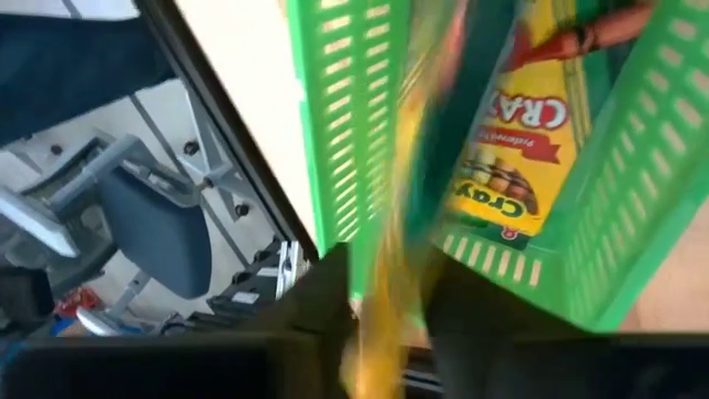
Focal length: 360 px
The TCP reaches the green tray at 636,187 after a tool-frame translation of 3.0 inches right, 0.8 inches up and 0.3 inches forward.
